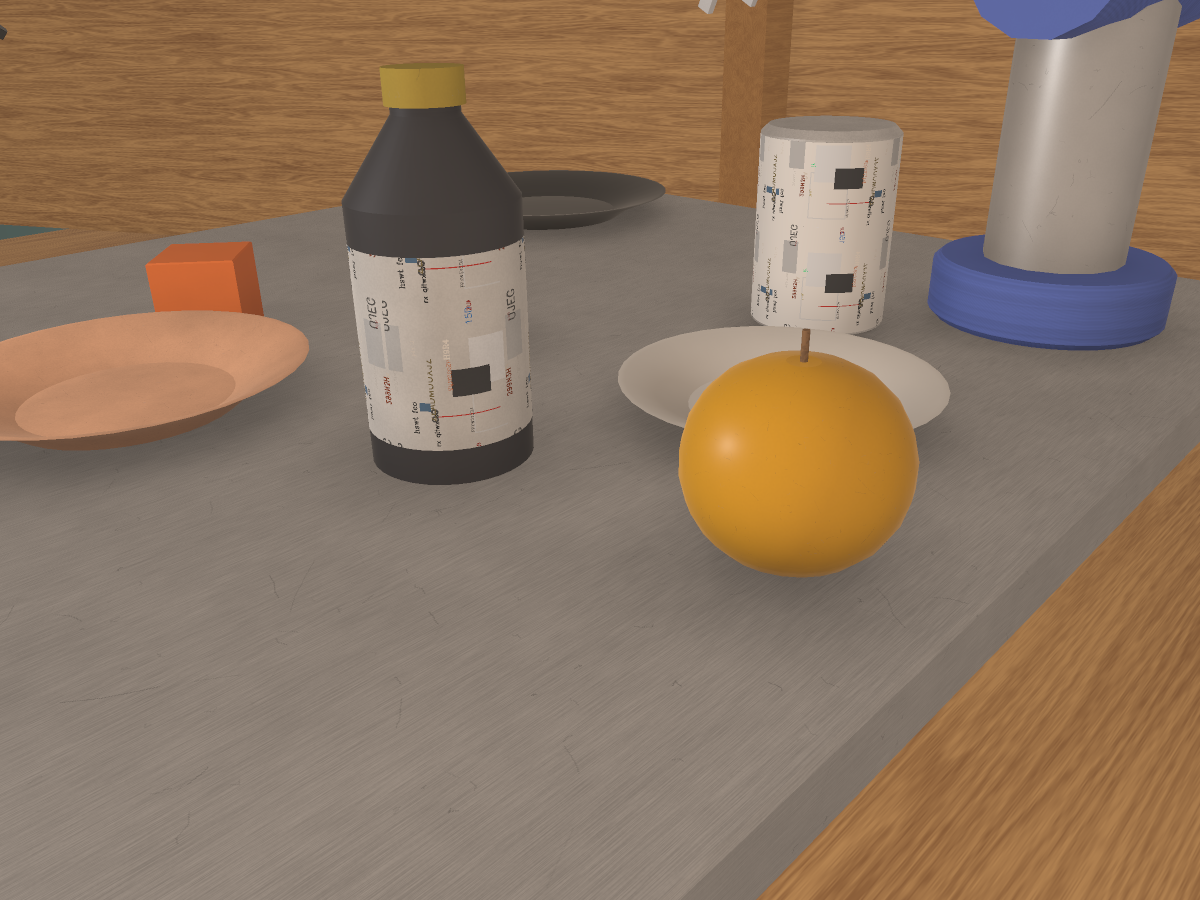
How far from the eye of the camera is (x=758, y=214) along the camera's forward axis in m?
0.535

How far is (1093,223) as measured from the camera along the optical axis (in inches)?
20.09

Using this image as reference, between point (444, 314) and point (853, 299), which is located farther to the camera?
point (853, 299)

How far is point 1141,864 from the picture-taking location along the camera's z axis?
121.1 cm

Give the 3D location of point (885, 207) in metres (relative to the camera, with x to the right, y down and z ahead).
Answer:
(0.149, -0.127, 0.511)

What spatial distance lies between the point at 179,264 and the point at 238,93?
4.002 meters

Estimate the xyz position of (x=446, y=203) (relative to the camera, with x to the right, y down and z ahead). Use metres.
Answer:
(-0.054, -0.086, 0.342)

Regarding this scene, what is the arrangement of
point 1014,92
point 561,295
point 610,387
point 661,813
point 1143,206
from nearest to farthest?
point 661,813 → point 610,387 → point 1014,92 → point 561,295 → point 1143,206

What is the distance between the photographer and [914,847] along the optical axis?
123.9cm

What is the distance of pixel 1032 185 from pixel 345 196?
36.0cm

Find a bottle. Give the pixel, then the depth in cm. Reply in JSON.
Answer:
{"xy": [439, 288], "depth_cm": 35.2}

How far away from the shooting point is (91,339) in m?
0.509

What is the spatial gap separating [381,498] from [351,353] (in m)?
0.174

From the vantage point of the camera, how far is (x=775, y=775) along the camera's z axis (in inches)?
9.50

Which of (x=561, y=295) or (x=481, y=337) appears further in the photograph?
(x=561, y=295)

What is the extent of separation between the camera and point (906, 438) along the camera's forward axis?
296mm

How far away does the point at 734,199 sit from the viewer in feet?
11.733

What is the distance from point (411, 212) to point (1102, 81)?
14.06 inches

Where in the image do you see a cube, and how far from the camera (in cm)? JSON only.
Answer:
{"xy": [205, 278], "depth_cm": 53.0}
